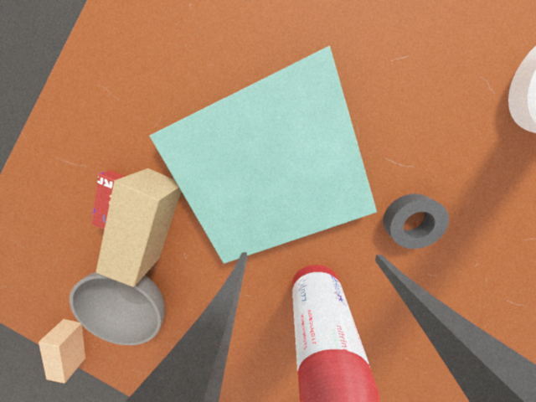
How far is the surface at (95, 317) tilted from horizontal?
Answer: ~72°.
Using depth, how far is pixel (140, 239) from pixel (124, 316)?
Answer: ~17.9 cm.
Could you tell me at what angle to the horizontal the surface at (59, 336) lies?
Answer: ~90°.
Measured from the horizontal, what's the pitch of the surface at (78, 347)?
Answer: ~90°.
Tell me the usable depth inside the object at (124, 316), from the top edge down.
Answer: ~4.0 cm.
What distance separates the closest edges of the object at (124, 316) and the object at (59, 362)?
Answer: ~7.2 cm.
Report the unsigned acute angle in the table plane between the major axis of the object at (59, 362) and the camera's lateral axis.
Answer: ~77°.
